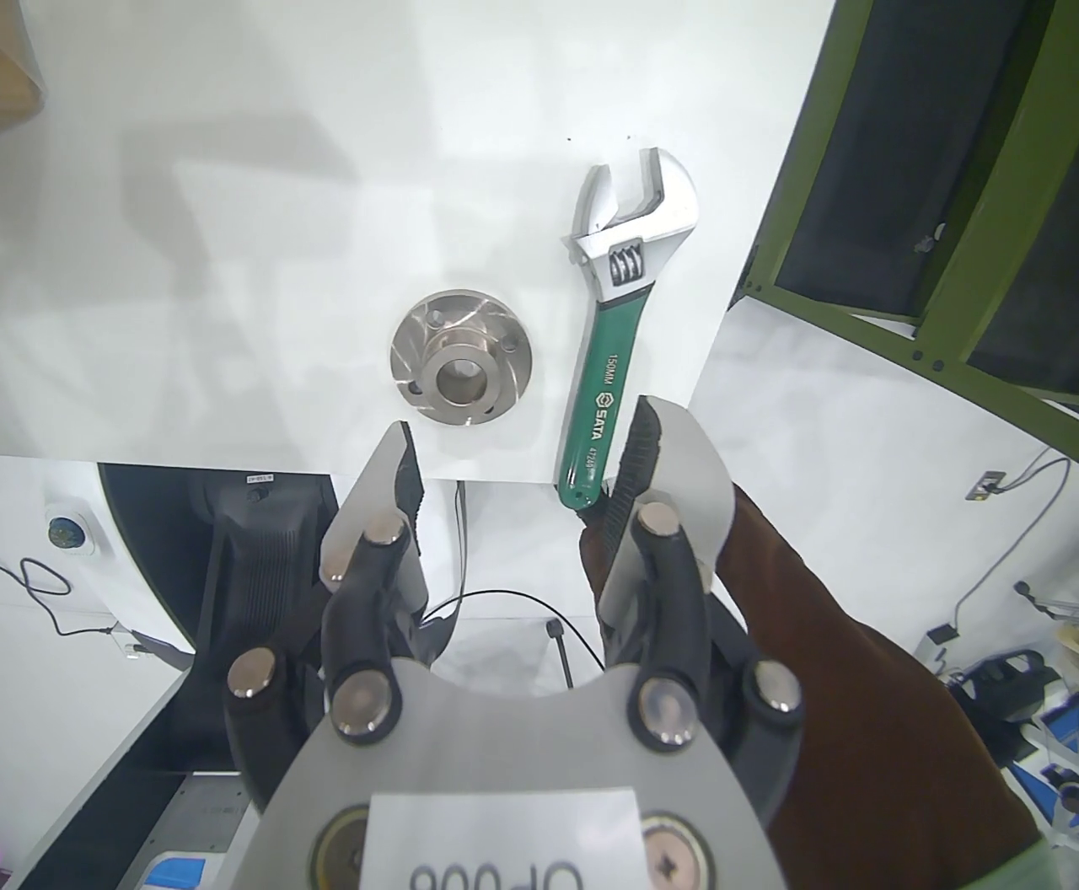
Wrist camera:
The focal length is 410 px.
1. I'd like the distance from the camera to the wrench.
0.143m
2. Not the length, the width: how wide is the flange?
0.055m
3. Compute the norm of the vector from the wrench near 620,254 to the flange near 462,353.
0.067m
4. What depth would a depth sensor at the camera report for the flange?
0.144m
